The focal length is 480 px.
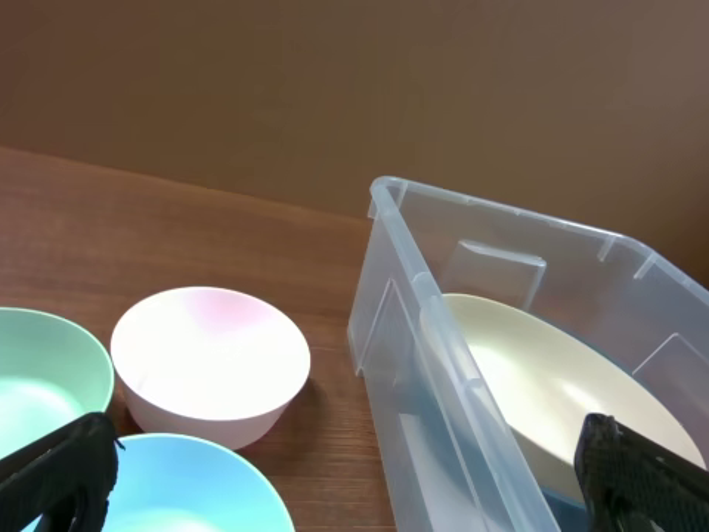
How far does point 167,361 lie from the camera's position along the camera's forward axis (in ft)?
1.066

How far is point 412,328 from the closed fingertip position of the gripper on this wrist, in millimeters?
184

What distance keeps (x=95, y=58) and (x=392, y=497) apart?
511 millimetres

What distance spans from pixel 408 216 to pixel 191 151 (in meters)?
0.307

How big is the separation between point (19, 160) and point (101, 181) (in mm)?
88

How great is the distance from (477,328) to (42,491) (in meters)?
0.380

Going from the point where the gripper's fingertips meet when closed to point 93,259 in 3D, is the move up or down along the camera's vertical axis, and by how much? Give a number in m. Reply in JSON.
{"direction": "up", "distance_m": 0.040}

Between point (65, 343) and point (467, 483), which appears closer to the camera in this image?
point (467, 483)

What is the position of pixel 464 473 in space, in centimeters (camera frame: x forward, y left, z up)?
(20.5, -4.7, -8.9)

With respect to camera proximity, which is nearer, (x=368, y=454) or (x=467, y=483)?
(x=467, y=483)

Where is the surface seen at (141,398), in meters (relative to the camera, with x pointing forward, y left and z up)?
(0.249, 0.112, -0.069)

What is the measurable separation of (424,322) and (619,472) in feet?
0.521

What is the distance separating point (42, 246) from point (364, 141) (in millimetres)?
364

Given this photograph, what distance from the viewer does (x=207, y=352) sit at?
34.2 centimetres

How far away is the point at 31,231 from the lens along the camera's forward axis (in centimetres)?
41.6

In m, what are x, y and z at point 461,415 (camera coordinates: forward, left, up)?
(0.200, -0.045, -0.062)

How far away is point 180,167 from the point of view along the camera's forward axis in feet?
1.889

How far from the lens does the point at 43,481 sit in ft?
0.240

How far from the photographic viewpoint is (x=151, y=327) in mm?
311

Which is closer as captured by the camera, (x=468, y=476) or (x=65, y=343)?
(x=468, y=476)

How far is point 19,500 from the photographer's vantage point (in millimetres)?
68

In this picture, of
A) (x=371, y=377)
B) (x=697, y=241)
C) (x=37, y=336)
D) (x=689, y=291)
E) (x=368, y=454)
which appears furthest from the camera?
(x=697, y=241)

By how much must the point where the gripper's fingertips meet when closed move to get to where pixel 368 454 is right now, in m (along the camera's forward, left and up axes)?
(0.223, -0.011, -0.091)

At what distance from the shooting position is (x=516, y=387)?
0.395m

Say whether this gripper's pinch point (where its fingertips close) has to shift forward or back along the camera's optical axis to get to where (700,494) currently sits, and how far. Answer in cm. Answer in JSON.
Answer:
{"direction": "back", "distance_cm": 3.1}

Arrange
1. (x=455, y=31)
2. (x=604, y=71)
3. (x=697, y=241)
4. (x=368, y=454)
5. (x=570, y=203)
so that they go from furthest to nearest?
(x=697, y=241) → (x=570, y=203) → (x=604, y=71) → (x=455, y=31) → (x=368, y=454)

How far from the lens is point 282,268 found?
485mm
